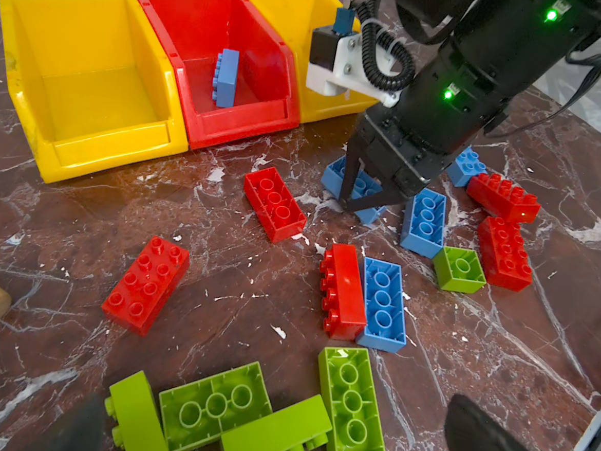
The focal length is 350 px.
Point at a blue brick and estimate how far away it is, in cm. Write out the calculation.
Pixel: (382, 336)
Edges: (380, 350), (386, 262)
Span in the image = sqrt((386 - 380)^2 + (350 - 262)^2) = 88 px
Physical span: about 7.0 cm
Depth = focal length * physical span / span in the image = 350 * 7.0 / 88 = 27.8 cm
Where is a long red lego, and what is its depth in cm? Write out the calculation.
Pixel: (136, 302)
Edges: (128, 271), (168, 297)
Span in the image = sqrt((168 - 128)^2 + (297 - 271)^2) = 48 px
Physical span: about 3.4 cm
Depth = focal length * physical span / span in the image = 350 * 3.4 / 48 = 24.8 cm
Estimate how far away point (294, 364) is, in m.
0.26
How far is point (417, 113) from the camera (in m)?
0.24
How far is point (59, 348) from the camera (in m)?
0.23
